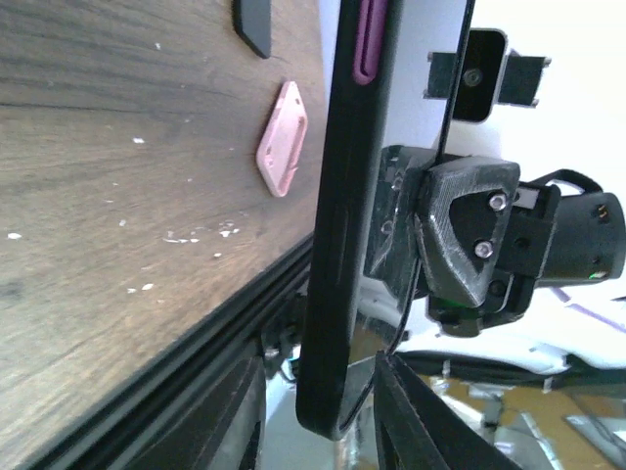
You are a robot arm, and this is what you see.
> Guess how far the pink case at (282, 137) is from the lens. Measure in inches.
Approx. 19 in
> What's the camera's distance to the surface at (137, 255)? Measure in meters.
Approx. 0.27 m
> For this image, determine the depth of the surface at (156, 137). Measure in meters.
Approx. 0.29 m
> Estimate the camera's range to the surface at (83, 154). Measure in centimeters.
Approx. 23 cm
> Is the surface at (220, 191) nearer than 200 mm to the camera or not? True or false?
False
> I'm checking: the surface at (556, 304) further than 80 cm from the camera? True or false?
False
